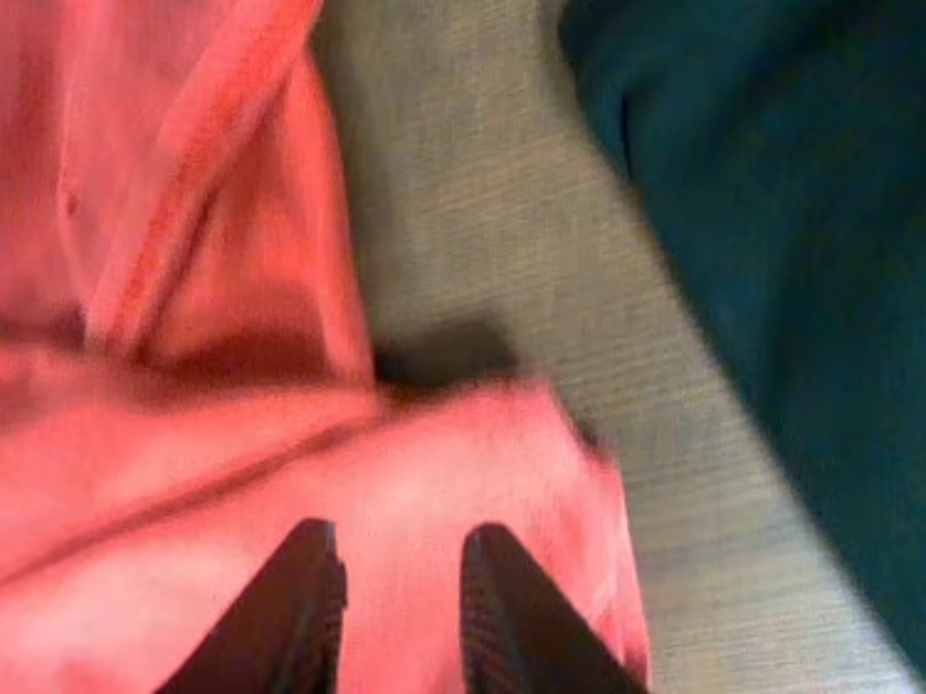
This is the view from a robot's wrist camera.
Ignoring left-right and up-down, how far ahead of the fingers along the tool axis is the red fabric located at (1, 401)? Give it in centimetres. Looks like 8.9 centimetres.
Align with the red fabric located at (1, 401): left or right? Left, I think.
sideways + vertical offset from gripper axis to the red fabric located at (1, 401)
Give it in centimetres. Go 9.6 centimetres left and 3.8 centimetres down.
